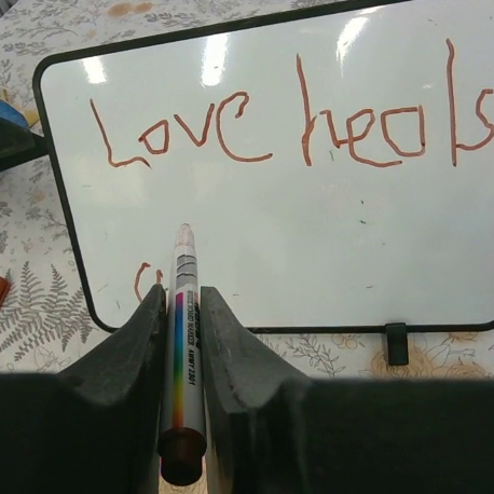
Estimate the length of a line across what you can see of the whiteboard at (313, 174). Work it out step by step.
True size ≈ 20.8 cm
Edges: (285, 13), (341, 329)
Size in pixels = √((341 - 285)² + (329 - 13)²) = 321 px
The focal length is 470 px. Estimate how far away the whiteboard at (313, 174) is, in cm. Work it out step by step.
Distance = focal length × true size / size in pixels = 470 × 20.8 / 321 = 30.5 cm
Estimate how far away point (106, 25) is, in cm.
70.1
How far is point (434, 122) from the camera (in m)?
0.265
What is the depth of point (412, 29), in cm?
25.2
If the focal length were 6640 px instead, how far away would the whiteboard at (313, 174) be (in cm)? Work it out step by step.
Distance = focal length × true size / size in pixels = 6640 × 20.8 / 321 = 430.3 cm
